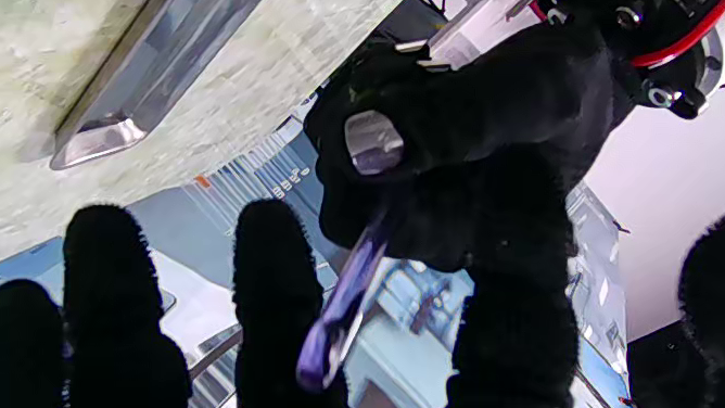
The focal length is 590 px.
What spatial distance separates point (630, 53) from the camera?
0.737 ft

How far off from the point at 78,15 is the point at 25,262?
1.390 ft

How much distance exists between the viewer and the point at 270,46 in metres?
0.643

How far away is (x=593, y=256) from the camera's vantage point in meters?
2.649

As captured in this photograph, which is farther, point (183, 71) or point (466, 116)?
point (183, 71)

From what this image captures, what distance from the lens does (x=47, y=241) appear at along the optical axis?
68.7 cm

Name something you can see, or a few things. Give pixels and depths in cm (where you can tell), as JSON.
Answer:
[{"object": "tray", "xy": [169, 46], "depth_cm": 41.6}, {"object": "rod", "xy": [340, 314]}]

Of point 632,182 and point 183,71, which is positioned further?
point 632,182

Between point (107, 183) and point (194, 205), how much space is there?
0.274 meters

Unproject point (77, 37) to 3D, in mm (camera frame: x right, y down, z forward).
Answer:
(-177, -103, 357)

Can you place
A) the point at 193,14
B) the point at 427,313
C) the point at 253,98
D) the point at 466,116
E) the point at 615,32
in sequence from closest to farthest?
the point at 466,116, the point at 615,32, the point at 193,14, the point at 253,98, the point at 427,313

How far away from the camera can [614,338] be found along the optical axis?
2199 millimetres

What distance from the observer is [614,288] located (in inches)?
102.03

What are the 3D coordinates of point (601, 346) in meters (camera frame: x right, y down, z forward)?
(0.800, 0.482, 2.049)

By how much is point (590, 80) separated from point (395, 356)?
0.925m

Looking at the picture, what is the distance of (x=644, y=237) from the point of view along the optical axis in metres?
3.376

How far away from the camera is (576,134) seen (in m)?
0.184

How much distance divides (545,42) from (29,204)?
1.655 ft
